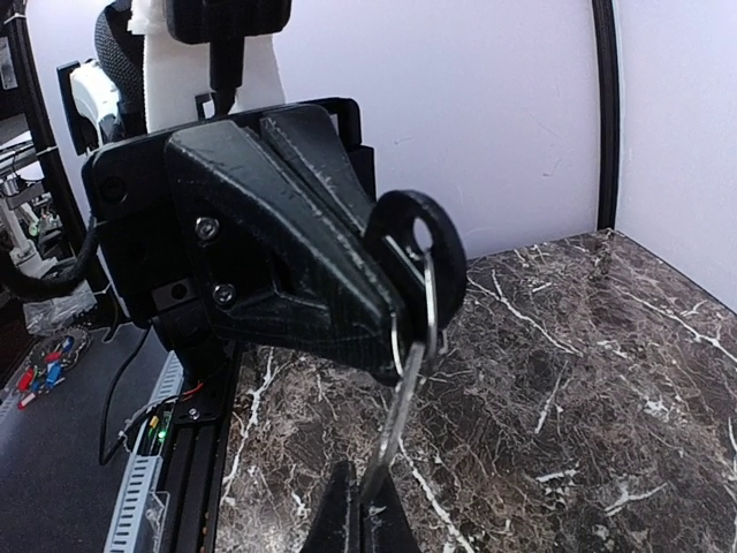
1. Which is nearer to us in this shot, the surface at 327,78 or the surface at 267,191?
surface at 267,191
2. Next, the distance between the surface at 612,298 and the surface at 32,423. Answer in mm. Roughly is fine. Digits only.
901
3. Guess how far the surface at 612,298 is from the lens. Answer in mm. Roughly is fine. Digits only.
491
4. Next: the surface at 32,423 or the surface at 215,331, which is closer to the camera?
surface at 215,331
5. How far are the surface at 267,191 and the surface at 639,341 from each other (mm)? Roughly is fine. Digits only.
506
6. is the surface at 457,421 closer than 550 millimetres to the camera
Yes
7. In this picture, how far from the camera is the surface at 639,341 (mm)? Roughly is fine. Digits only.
406
